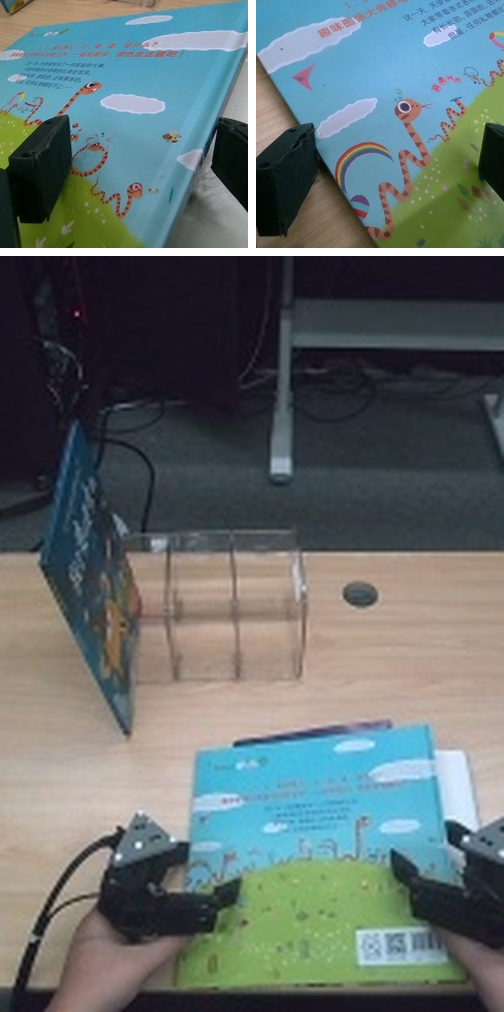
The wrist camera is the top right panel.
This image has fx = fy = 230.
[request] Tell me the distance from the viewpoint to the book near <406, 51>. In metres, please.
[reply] About 0.116 m.
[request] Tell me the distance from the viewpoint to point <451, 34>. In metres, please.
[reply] About 0.127 m.
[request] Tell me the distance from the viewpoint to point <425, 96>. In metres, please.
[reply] About 0.105 m.
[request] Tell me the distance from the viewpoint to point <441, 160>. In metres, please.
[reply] About 0.094 m.
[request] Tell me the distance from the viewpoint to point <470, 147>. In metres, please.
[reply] About 0.097 m.
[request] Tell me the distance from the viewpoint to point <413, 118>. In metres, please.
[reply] About 0.100 m.
